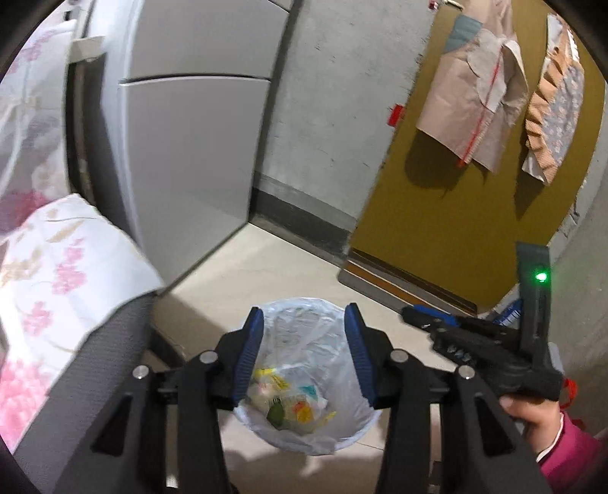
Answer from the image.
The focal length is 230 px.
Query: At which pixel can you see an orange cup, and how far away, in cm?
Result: I can't spot any orange cup.
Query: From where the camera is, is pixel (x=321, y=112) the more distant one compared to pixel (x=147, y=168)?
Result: yes
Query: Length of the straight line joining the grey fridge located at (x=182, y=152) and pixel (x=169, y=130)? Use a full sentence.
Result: The vector from the grey fridge located at (x=182, y=152) to pixel (x=169, y=130) has a length of 7.9 centimeters.
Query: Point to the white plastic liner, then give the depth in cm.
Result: (x=327, y=327), 44.1 centimeters
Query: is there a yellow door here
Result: yes
